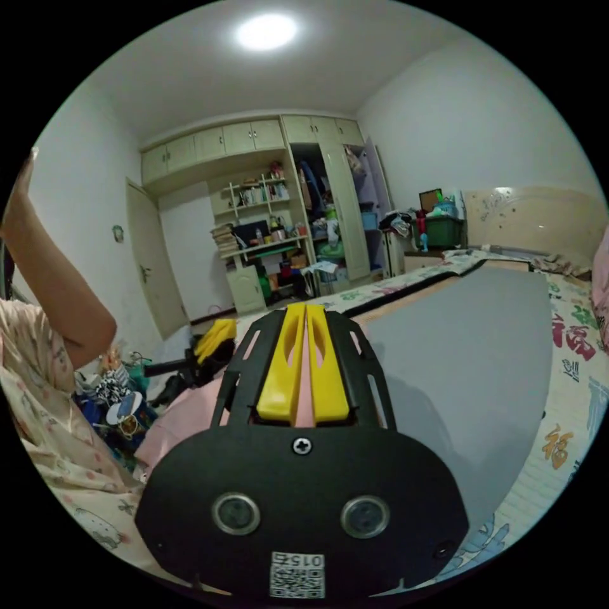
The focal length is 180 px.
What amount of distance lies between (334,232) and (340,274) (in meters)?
0.789

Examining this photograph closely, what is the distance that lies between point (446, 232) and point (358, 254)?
66.59 inches

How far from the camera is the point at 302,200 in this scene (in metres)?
2.756

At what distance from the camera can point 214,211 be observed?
287.0 centimetres

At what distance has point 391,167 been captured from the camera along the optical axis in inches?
96.37

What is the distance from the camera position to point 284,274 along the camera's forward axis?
3251 millimetres

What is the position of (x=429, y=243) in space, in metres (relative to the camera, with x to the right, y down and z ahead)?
(1.715, -0.889, 2.007)

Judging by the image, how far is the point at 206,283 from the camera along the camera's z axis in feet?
10.264

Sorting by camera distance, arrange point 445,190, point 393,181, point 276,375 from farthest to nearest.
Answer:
point 393,181, point 445,190, point 276,375

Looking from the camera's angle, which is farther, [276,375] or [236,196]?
[236,196]

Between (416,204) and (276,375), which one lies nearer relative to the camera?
(276,375)

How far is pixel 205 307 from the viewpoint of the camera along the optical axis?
10.639 feet

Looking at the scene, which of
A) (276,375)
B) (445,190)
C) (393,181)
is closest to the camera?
(276,375)

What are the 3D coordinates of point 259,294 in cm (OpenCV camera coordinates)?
(-74.9, -22.5, 291.2)

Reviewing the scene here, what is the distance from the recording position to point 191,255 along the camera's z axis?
2918 mm

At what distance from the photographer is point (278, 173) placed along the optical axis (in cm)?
290.1

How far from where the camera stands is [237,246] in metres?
2.625

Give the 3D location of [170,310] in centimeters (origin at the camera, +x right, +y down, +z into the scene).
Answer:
(-228.3, 4.2, 254.8)

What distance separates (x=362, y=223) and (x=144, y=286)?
3886 millimetres

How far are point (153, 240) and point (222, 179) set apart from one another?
5.722 feet

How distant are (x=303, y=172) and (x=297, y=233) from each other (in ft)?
3.889

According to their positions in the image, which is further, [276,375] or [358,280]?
[358,280]
